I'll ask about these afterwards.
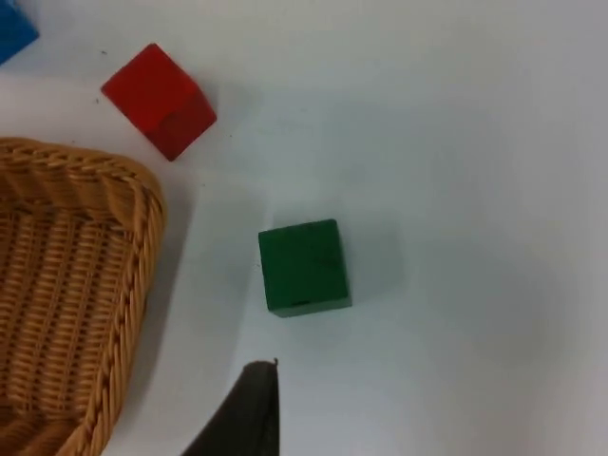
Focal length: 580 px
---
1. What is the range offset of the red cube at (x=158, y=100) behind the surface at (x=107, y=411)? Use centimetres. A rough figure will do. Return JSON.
{"answer_cm": 6}
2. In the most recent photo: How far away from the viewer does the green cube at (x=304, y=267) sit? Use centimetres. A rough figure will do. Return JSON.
{"answer_cm": 34}
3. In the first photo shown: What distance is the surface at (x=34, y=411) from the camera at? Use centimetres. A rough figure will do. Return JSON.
{"answer_cm": 38}
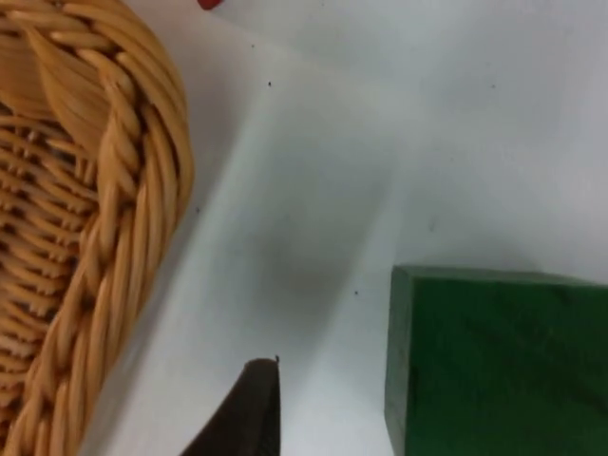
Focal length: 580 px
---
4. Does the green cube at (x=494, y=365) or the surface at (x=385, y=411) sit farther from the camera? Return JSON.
{"answer": "surface at (x=385, y=411)"}
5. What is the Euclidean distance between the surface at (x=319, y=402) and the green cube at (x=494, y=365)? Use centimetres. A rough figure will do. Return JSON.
{"answer_cm": 7}
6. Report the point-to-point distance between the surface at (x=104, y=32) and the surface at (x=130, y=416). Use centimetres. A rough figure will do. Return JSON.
{"answer_cm": 12}
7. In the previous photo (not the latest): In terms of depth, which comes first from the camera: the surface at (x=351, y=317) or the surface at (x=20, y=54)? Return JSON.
{"answer": "surface at (x=351, y=317)"}
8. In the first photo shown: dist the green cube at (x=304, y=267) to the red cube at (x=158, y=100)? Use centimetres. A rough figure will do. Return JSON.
{"answer_cm": 15}
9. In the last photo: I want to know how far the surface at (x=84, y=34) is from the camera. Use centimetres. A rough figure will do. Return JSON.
{"answer_cm": 12}
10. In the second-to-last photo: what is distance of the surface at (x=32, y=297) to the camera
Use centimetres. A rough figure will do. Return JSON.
{"answer_cm": 40}
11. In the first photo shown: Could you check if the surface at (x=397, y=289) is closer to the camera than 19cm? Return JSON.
{"answer": false}
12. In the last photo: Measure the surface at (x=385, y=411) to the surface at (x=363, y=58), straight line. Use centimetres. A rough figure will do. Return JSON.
{"answer_cm": 11}
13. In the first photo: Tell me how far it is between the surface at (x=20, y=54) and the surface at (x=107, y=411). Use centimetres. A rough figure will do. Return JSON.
{"answer_cm": 30}
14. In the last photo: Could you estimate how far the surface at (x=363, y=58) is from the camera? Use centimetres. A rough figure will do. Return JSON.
{"answer_cm": 19}
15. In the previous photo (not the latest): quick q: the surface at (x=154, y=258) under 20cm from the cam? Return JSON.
{"answer": false}
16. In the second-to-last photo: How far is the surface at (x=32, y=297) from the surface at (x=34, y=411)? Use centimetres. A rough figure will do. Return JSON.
{"answer_cm": 8}
